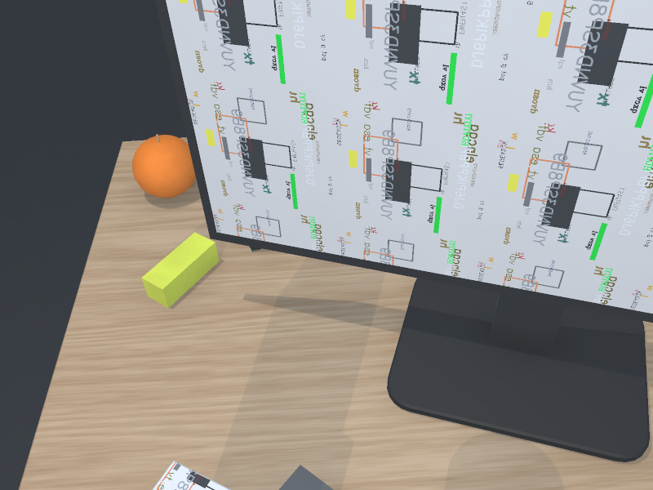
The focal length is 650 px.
The distance between the lens and the block seen at <180, 269> is 26.2 in.
The distance between the lens and the monitor seen at <450, 186> is 19.2 in.
The distance between the lens and pixel <2, 282> is 71.2 in.
The distance between the lens and pixel <118, 106> is 96.3 in.
The distance between the lens and pixel <635, 261> is 19.1 in.
The distance between the lens and pixel <357, 25> is 16.6 in.
The straight-line distance between the block seen at <180, 269> and the monitor seen at <450, 186> is 12.1 in.
The z-distance from the camera to pixel <479, 254> is 20.7 in.
